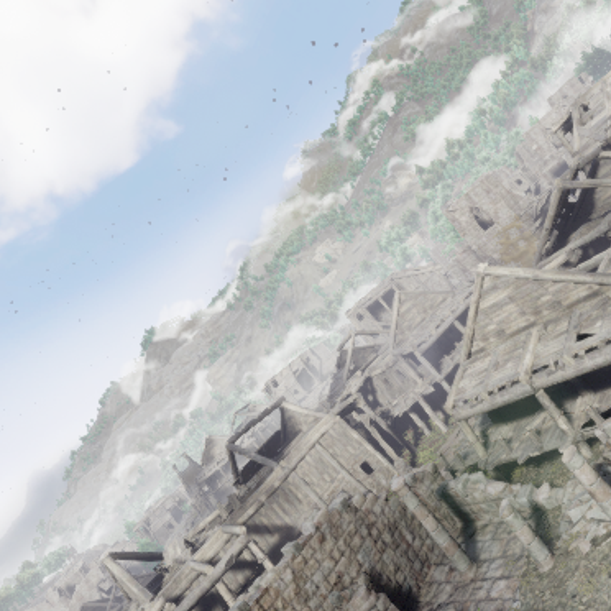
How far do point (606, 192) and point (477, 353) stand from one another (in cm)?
1410

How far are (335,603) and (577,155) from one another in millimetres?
28747

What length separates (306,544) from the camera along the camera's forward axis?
1870 cm

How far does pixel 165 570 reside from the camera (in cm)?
3127

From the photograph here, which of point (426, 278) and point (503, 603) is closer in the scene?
point (503, 603)

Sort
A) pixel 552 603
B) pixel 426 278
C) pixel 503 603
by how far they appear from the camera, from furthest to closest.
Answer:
pixel 426 278
pixel 503 603
pixel 552 603

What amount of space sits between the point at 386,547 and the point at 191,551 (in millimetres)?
15726

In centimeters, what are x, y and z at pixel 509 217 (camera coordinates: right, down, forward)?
(1987, -858, 4888)

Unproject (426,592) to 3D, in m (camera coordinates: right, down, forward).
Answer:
(4.48, 10.36, 19.42)

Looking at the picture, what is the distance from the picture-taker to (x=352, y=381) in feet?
144

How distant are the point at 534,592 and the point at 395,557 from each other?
5.90m

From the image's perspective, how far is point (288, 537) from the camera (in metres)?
30.4

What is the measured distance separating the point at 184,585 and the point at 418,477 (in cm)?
1416

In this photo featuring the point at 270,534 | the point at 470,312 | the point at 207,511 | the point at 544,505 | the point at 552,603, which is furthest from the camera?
the point at 207,511

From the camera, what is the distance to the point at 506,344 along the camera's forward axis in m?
21.1

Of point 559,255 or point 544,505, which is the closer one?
point 544,505

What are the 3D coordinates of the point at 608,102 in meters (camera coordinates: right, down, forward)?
(19.18, -12.85, 31.05)

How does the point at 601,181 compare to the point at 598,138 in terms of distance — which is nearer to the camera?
the point at 601,181

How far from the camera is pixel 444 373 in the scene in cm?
3595

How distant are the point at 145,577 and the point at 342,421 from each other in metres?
43.6

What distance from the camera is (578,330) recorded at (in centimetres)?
1733

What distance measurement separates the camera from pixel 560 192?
84.1ft

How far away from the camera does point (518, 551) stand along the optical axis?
1730 centimetres
